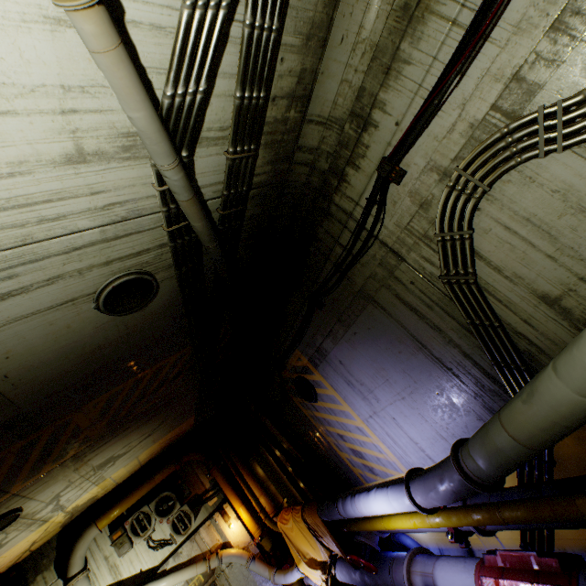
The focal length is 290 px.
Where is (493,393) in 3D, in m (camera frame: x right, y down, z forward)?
(2.95, 1.47, 4.30)

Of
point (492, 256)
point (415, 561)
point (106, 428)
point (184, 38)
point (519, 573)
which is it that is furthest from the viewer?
point (106, 428)

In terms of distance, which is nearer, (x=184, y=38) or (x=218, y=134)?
(x=184, y=38)

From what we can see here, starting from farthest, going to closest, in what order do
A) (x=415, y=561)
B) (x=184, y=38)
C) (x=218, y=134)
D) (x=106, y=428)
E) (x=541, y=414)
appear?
1. (x=106, y=428)
2. (x=415, y=561)
3. (x=218, y=134)
4. (x=541, y=414)
5. (x=184, y=38)

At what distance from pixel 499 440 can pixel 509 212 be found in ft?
8.29

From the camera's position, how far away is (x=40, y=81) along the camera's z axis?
6.85 ft

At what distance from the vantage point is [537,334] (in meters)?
3.60

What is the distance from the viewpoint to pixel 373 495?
5.64 meters

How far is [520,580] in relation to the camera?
397 cm

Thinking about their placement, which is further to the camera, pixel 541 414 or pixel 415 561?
pixel 415 561

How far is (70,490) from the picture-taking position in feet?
26.2

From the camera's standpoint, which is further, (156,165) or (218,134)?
(218,134)

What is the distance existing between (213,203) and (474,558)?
7.14 meters

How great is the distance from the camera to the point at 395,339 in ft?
17.0

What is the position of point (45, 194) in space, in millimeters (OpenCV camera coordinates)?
(-2199, -874, 2602)

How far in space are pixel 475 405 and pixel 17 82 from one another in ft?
20.6

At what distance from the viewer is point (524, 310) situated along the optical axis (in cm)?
360

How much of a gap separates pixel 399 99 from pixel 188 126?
2.56 meters

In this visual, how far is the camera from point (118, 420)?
6.96 metres

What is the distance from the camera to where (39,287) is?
319cm

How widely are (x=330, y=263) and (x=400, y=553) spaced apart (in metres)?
6.78

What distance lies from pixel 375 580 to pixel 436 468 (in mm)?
4917

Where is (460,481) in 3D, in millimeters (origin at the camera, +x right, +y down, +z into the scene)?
(2175, 2450, 3814)
